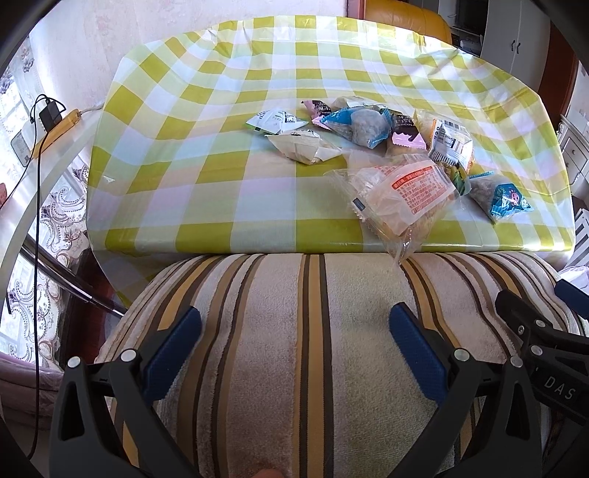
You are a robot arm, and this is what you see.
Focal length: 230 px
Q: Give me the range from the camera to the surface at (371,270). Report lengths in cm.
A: about 13.6 centimetres
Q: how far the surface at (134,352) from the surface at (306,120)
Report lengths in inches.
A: about 13.0 inches
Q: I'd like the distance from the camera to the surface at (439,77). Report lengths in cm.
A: about 37.7 centimetres
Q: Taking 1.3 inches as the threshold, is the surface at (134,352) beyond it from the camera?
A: yes
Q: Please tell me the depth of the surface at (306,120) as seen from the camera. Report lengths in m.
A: about 0.294 metres
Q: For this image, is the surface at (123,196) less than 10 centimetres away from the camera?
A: no
